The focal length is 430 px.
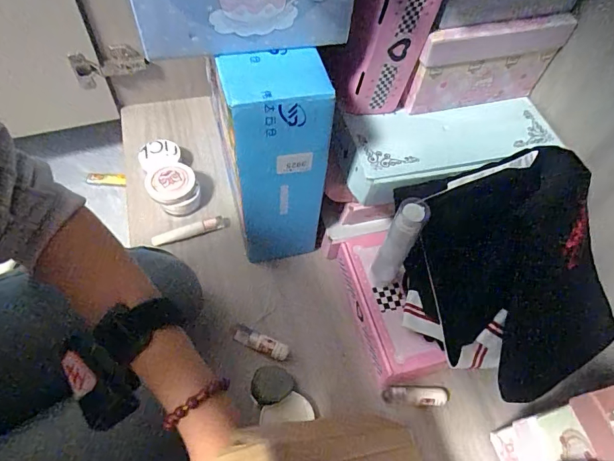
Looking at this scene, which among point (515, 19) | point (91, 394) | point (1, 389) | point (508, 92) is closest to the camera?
point (91, 394)

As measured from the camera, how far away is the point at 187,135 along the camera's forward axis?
75.9cm

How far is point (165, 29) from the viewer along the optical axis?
379 mm

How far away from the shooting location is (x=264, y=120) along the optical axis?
1.308 feet

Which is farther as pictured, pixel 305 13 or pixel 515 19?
pixel 515 19

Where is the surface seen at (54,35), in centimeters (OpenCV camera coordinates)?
(-36.8, -28.4, 62.7)

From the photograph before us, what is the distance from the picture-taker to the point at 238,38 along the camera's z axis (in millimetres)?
405

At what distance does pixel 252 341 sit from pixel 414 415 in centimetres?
23.0

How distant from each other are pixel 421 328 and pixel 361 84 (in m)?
0.293

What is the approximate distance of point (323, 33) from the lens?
1.366 feet

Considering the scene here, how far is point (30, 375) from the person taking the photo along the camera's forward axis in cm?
39.9

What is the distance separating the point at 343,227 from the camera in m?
0.611

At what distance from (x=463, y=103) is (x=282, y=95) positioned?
0.926ft

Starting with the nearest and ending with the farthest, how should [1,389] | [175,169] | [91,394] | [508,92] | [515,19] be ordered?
1. [91,394]
2. [1,389]
3. [515,19]
4. [508,92]
5. [175,169]

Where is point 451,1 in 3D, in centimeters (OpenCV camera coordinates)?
(14.7, -23.3, 43.7)

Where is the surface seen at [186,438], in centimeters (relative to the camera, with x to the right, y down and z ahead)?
(-7.7, 13.3, 27.3)

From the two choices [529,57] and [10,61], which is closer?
[529,57]

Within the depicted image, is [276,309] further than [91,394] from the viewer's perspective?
Yes

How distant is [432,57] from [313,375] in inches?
15.91

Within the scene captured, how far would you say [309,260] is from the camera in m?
0.627

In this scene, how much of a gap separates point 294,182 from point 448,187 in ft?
0.575

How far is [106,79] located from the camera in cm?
69.7

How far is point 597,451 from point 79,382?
16.29 inches
